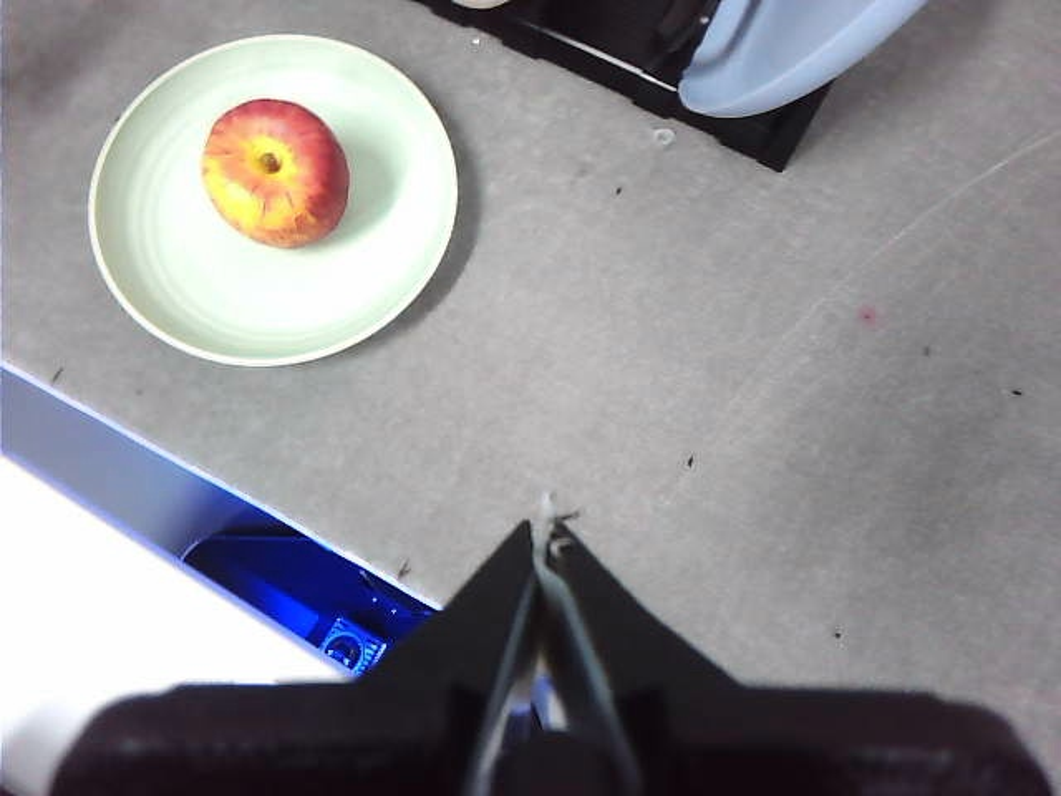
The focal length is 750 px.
With a single light equally far from each, which of the apple or the plate seen at column 234, row 299 would shade a tinier patch of the surface behind it?
Options: the apple | the plate
Answer: the apple
To bring the apple to the middle of the view, should the image content be dragged right or left?
Options: left | right
Answer: right
A person stands in front of the camera, facing it. Which of their hands, left or right, is farther from the apple?
Options: left | right
Answer: left
Which of the apple or the plate seen at column 234, row 299 would be the wrong answer to 'which is smaller in real life?'
Options: the apple | the plate
Answer: the plate
